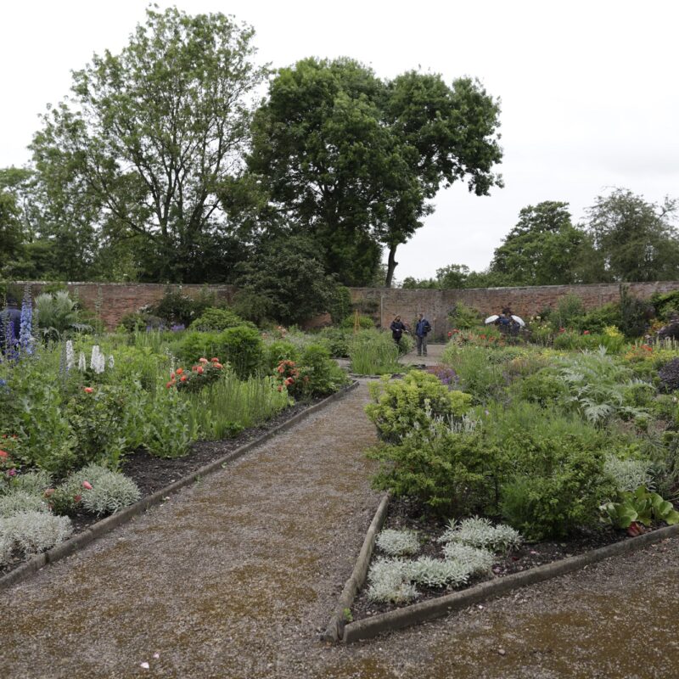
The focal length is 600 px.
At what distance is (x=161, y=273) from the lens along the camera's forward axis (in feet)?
76.3

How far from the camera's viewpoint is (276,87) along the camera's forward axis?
78.9 ft

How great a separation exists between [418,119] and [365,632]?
25.6 meters

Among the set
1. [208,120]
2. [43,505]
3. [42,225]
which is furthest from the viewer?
[42,225]

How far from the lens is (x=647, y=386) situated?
686 centimetres

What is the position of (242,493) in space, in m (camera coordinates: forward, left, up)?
(5.09, 0.83, -1.31)

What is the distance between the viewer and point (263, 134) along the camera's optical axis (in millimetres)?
23359

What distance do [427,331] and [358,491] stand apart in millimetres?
12422

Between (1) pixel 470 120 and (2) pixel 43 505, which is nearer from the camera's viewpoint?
(2) pixel 43 505

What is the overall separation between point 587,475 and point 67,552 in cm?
337

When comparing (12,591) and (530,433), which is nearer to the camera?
(12,591)

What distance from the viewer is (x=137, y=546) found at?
3979 mm

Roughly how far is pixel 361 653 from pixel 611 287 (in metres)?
20.2

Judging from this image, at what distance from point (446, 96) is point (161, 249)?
13.7 meters

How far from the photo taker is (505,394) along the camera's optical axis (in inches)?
299

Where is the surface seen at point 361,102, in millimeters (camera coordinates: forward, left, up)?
(23359, -847, 9283)

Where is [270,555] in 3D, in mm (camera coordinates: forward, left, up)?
(3816, 442, -1381)

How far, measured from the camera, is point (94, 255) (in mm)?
28797

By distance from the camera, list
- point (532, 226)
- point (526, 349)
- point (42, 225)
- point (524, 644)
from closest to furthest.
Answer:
1. point (524, 644)
2. point (526, 349)
3. point (42, 225)
4. point (532, 226)

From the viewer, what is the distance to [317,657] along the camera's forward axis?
2738 mm

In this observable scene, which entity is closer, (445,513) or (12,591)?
(12,591)

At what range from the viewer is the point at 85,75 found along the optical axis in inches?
862

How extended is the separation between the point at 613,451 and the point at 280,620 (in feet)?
10.5
